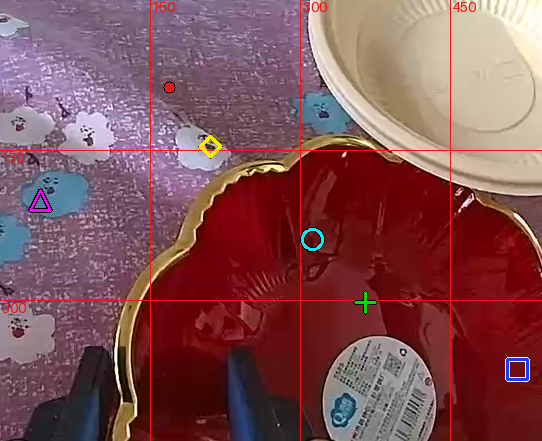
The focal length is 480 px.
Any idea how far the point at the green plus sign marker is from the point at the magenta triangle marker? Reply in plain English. The direct distance between the point at the green plus sign marker and the point at the magenta triangle marker works out to 11.0cm.
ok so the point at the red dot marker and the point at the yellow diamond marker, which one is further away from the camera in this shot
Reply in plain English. Between the point at the red dot marker and the point at the yellow diamond marker, the one lying at greater depth is the point at the red dot marker.
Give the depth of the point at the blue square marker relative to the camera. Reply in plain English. The camera is separated from the point at the blue square marker by 15.5cm.
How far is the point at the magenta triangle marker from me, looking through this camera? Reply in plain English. The point at the magenta triangle marker has a depth from the camera of 13.6cm.
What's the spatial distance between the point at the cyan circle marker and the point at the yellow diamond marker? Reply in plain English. The 3D distance between the point at the cyan circle marker and the point at the yellow diamond marker comes to 4.3cm.
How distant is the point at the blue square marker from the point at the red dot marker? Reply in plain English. Measured in 3D, the distance from the point at the red dot marker to the point at the blue square marker is 16.7cm.
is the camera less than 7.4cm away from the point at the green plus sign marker no
